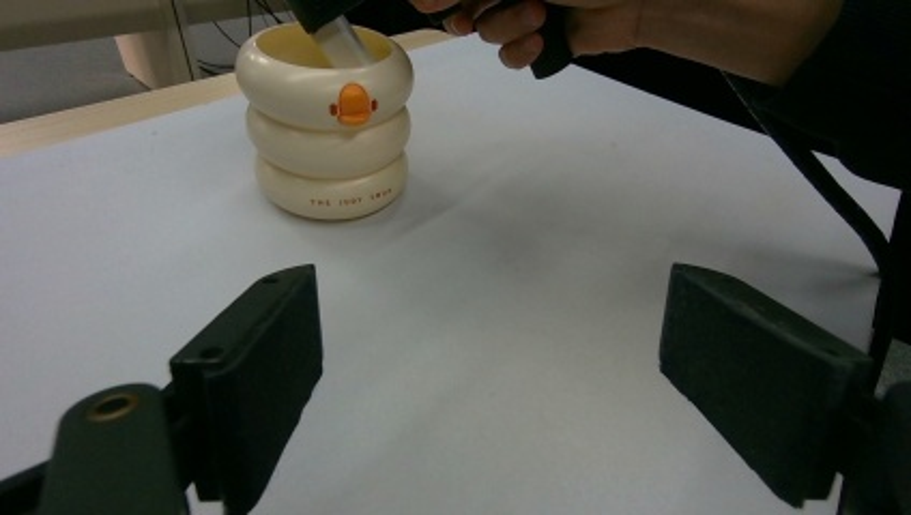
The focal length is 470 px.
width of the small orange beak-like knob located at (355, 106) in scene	2 centimeters
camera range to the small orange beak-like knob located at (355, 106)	25 centimeters
